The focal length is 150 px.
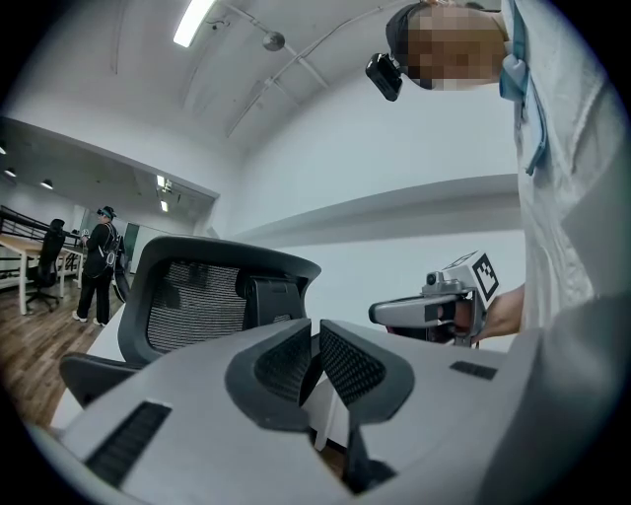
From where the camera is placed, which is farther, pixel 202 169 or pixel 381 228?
pixel 202 169

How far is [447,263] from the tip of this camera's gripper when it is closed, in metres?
0.64

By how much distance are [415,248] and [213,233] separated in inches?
88.69

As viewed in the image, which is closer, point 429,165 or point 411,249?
point 429,165

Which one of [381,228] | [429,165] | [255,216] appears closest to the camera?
[429,165]

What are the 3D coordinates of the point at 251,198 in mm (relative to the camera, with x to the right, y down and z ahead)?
(-654, -526, 1416)

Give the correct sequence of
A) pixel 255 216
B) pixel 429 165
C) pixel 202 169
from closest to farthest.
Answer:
pixel 429 165 < pixel 255 216 < pixel 202 169

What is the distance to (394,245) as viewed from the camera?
2.114ft

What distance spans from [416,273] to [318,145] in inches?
38.93

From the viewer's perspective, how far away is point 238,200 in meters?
1.71

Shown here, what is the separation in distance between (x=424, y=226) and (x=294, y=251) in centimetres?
81.9

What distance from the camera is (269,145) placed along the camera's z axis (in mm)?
1539

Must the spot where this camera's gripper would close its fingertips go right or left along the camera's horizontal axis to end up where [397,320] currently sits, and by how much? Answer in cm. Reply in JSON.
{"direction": "right", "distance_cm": 10.1}

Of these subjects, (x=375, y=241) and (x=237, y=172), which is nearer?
(x=375, y=241)

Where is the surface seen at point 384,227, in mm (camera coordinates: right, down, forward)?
(336, -112, 692)

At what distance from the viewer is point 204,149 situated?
160.7 centimetres

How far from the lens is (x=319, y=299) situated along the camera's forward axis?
2.753 ft

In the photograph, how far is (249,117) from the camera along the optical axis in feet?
5.03

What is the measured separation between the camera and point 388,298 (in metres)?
0.61

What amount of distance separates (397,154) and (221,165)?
2.33 metres

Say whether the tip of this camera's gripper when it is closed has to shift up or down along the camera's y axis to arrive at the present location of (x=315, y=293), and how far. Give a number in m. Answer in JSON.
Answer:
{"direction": "down", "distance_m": 0.207}

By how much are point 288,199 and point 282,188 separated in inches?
6.55

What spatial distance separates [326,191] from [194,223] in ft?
16.64

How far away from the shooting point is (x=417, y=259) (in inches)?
22.30

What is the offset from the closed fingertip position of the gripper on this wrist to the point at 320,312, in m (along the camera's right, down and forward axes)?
(0.022, 0.302, 0.703)

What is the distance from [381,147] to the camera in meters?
0.60

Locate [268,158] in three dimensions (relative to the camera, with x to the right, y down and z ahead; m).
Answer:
(-0.509, -0.994, 1.426)
